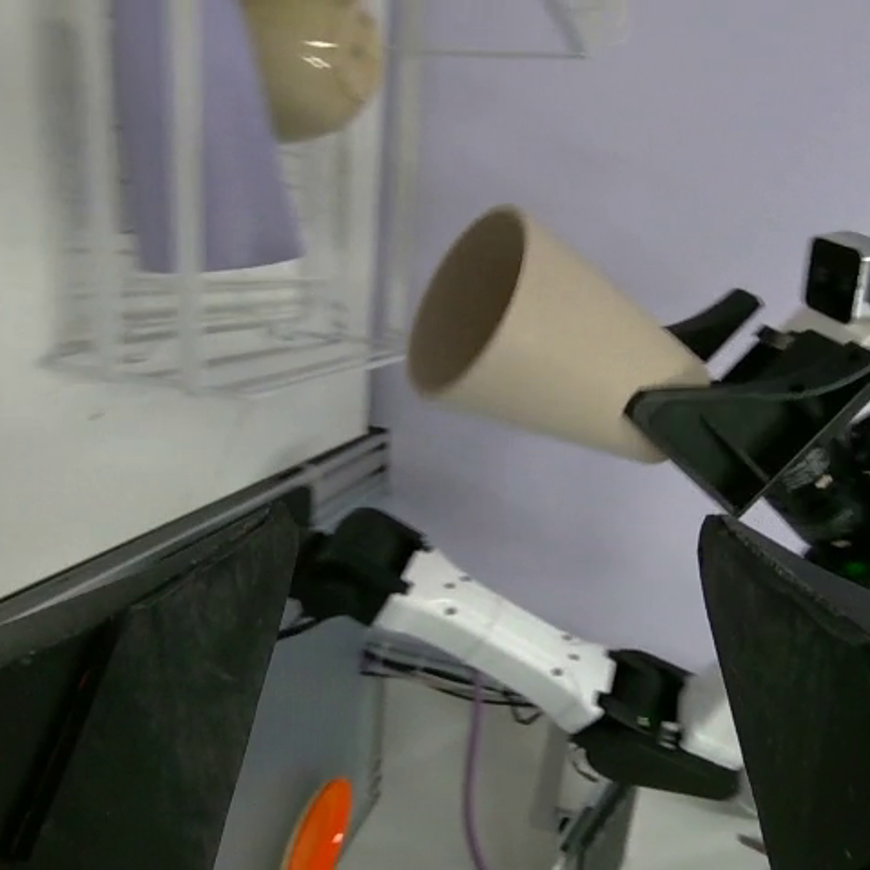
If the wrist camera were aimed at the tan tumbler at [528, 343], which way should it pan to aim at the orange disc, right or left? Left.
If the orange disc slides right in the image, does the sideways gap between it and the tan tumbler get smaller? Yes.
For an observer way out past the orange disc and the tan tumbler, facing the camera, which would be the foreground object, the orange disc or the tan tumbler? The orange disc.
